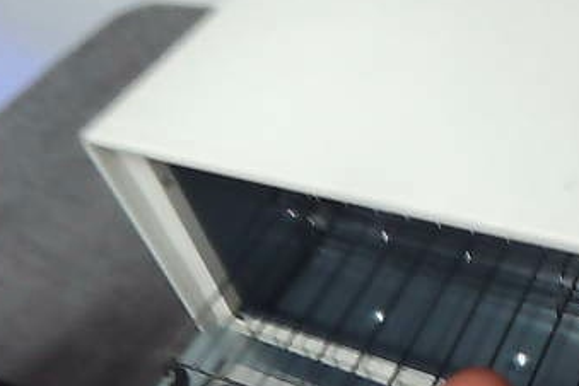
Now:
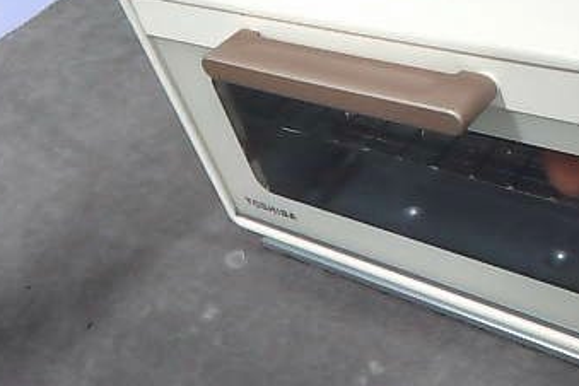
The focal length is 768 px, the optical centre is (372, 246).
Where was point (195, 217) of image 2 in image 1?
[167, 327]
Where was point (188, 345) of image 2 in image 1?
out of view
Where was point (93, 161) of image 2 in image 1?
[62, 269]
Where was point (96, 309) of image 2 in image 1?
out of view
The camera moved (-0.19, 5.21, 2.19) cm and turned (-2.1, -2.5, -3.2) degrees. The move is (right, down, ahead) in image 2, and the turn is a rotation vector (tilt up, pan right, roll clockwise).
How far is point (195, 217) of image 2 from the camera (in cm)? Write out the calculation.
Match in image 1: (167, 327)
Lens distortion: small
With the camera's turn undone = (167, 327) rotated by (2.1, 2.5, 3.2) degrees = (200, 287)
Disparity in y = 287 - 217 = 70 px
Pixels from centre = 287 - 246 = 41 px
Depth = (focal length * move down - pixels from centre * move ahead) / disparity = (768 * 5.21 - 41 * 2.19) / 70 = (4001.28 - 89.79) / 70 = 3911.49 / 70 = 55.9 cm
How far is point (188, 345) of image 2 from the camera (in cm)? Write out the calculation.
Match in image 1: out of view, so can't triangulate
Depth ~ 48.5 cm
